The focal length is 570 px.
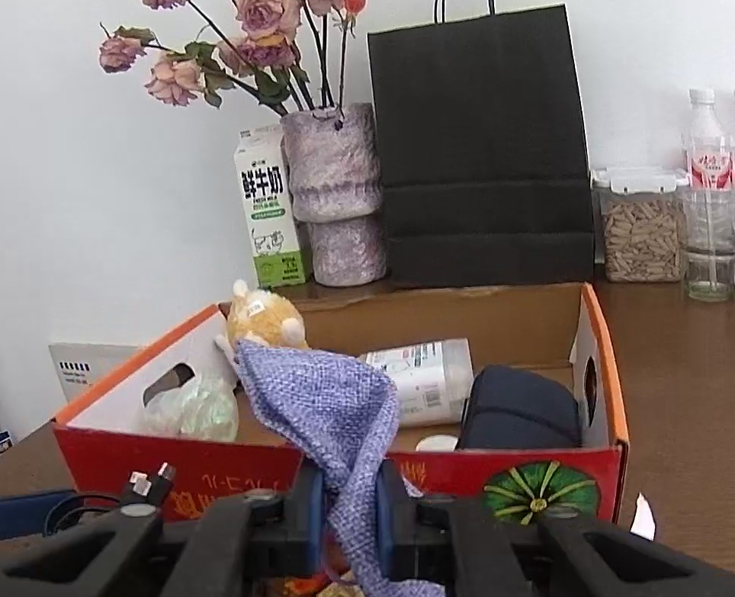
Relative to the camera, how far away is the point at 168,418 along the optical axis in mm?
364

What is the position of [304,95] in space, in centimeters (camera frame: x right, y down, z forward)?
(-7.8, -26.0, 69.1)

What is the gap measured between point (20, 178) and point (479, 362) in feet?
3.899

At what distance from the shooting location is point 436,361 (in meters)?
0.391

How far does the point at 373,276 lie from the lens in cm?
78.1

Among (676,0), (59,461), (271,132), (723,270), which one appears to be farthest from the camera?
(271,132)

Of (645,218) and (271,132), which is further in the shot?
(271,132)

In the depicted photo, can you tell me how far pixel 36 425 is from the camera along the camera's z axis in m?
1.467

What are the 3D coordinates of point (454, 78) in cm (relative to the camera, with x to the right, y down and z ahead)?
(10.4, -26.3, 63.7)

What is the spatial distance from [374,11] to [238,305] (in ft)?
1.800

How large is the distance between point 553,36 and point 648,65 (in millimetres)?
167

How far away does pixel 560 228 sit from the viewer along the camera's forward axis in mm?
631

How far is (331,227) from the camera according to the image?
0.760m

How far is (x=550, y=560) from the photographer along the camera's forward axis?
0.080 m

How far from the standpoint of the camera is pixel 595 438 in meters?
0.281

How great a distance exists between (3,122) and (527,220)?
120.6 centimetres

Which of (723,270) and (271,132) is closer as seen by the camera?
(723,270)

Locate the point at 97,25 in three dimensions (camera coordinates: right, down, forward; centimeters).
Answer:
(-51.7, -54.3, 92.7)

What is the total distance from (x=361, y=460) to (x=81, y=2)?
1167mm

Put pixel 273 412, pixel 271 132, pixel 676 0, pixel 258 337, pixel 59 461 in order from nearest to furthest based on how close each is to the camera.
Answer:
pixel 273 412, pixel 258 337, pixel 59 461, pixel 676 0, pixel 271 132

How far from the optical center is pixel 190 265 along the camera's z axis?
1022 mm

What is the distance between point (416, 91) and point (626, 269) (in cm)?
32.8

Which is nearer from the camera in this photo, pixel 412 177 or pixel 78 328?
pixel 412 177
